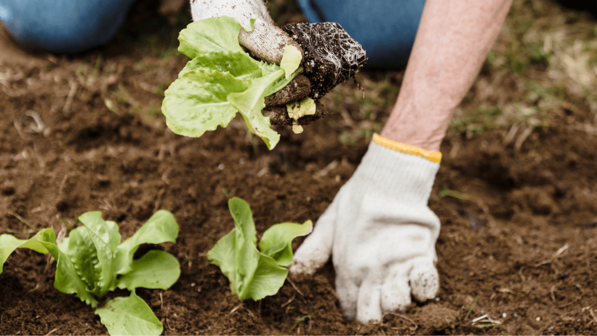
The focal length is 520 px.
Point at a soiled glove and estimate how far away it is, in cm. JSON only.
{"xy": [379, 233], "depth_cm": 62.6}
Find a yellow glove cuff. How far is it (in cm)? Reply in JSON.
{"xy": [407, 148], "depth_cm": 60.3}
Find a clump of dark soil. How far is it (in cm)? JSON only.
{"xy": [326, 54], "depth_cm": 48.6}
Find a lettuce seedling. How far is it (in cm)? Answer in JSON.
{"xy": [224, 81], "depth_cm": 46.1}
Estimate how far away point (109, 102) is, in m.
0.798
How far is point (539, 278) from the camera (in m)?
0.646
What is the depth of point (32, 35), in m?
0.852
